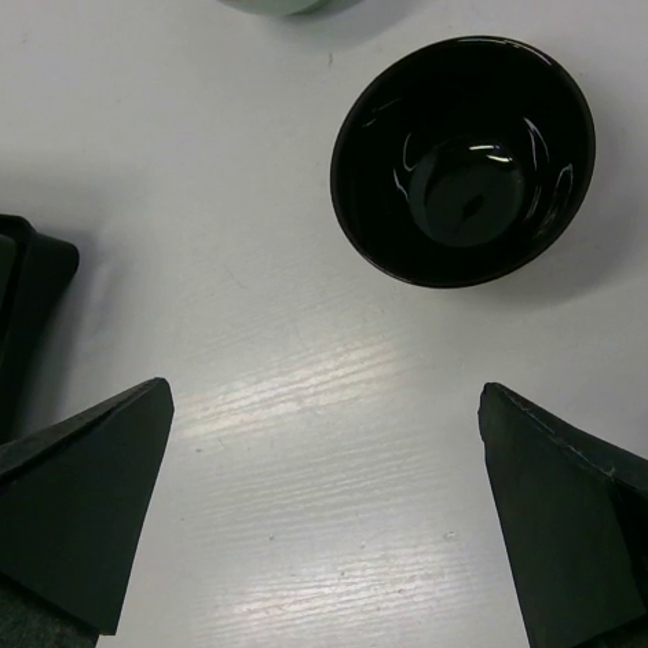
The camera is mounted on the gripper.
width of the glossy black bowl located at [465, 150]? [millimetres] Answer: 110 millimetres.
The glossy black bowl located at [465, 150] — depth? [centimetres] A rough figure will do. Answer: 27 centimetres.
